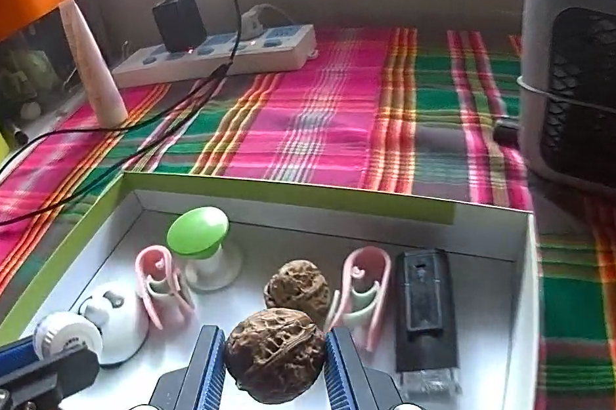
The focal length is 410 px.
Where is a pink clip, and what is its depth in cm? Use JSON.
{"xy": [161, 283], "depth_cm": 20.5}
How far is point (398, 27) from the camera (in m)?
0.425
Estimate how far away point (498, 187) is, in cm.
21.7
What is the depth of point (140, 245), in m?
0.252
